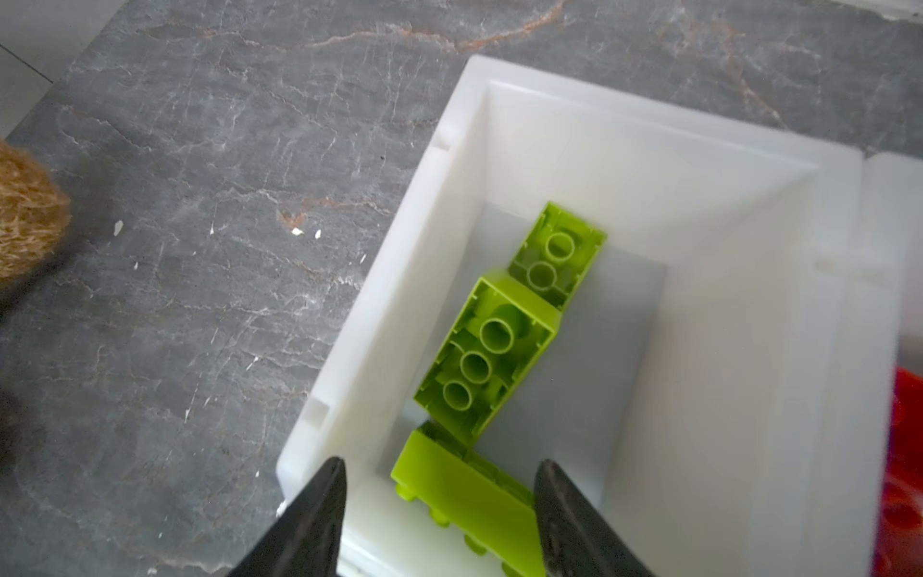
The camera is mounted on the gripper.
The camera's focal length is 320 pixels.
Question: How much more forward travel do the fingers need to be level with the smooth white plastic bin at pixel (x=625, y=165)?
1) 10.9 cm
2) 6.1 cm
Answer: 2

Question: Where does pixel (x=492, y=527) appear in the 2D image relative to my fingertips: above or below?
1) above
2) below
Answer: 2

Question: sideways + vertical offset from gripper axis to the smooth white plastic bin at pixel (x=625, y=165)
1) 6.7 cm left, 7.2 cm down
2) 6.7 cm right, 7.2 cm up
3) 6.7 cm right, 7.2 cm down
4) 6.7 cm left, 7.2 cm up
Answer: 2

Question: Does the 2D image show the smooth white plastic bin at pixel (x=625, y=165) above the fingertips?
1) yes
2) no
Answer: 1

